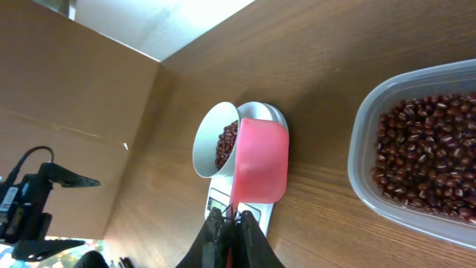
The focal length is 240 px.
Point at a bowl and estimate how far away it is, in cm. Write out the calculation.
Position in the image: (224, 115)
Endpoints: (211, 177), (221, 103)
Apparent size = sqrt((221 - 211)^2 + (177 - 103)^2) = 75 px
Actual size ≈ 11.7 cm
Distance = focal length * actual size / apparent size = 240 * 11.7 / 75 = 37.4 cm
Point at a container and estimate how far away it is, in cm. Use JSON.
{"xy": [448, 78], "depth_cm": 17.4}
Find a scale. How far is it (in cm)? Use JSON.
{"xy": [255, 110], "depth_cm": 38.4}
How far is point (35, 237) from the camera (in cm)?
37.0
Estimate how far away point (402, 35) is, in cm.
28.0
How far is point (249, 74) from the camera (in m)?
0.507
